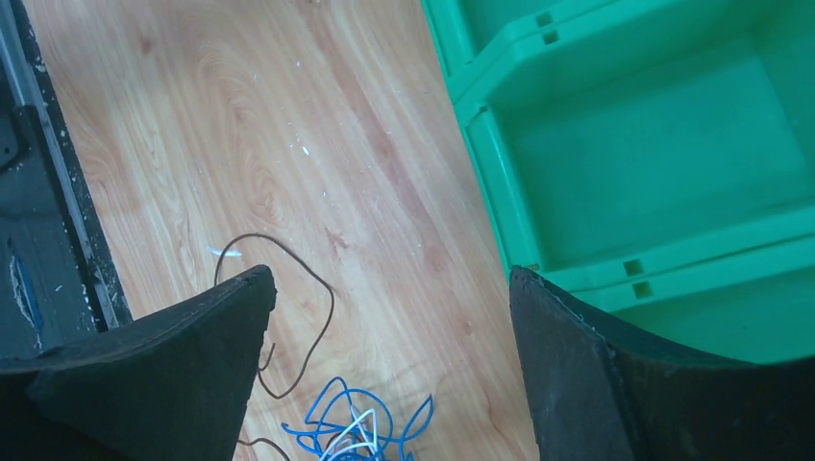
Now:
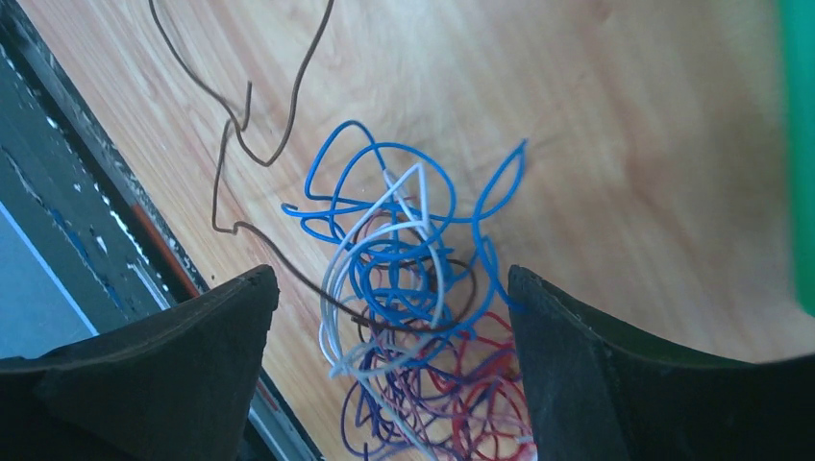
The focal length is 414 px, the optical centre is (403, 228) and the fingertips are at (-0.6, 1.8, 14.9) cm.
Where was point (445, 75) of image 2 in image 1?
[390, 350]
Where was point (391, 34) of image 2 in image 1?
[361, 323]
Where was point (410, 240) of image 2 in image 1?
[364, 453]
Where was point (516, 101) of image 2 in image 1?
[428, 369]
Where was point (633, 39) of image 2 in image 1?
[484, 346]
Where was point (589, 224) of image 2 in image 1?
[471, 446]
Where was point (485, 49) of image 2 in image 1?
[411, 339]
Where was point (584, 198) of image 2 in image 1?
[467, 429]
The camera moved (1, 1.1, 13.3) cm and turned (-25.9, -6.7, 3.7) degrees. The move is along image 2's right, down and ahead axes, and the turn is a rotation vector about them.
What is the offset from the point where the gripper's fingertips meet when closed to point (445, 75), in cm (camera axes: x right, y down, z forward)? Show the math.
Match in image 1: (390, 350)
Lens distortion: small
With the camera's turn undone = (390, 350) rotated by (25.9, 6.7, -3.7) degrees = (441, 158)
Disparity in y = 158 - 75 = 83 px
Pixels from centre = 158 - 228 = -70 px
Depth = (focal length * move down - pixels from centre * move ahead) / disparity = (414 * 1.1 - (-70) * 13.3) / 83 = (455.4 - (-931)) / 83 = 1386.4 / 83 = 16.7 cm
Right of the camera = (x - centre x) * depth / focal length = (445 - 403) * 16.7 / 414 = 1.7 cm
Down from the camera = (y - centre y) * depth / focal length = (75 - 228) * 16.7 / 414 = -6.2 cm
Offset = (right, down, depth) - fingertips = (1.7, -6.2, 16.7) - (-0.6, 1.8, 14.9) = (2.3, -8.0, 1.8) cm
Would the fingertips close on that exact spot? no
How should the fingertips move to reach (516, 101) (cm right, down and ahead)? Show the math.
Match in image 1: (428, 369)
Lens distortion: small
With the camera's turn undone = (428, 369) rotated by (25.9, 6.7, -3.7) degrees = (478, 174)
Disparity in y = 174 - 101 = 73 px
Pixels from centre = 174 - 228 = -54 px
Depth = (focal length * move down - pixels from centre * move ahead) / disparity = (414 * 1.1 - (-54) * 13.3) / 73 = (455.4 - (-718.2)) / 73 = 1173.6 / 73 = 16.1 cm
Right of the camera = (x - centre x) * depth / focal length = (516 - 403) * 16.1 / 414 = 4.4 cm
Down from the camera = (y - centre y) * depth / focal length = (101 - 228) * 16.1 / 414 = -4.9 cm
Offset = (right, down, depth) - fingertips = (4.4, -4.9, 16.1) - (-0.6, 1.8, 14.9) = (5.0, -6.7, 1.2) cm
Would the fingertips close on that exact spot? no
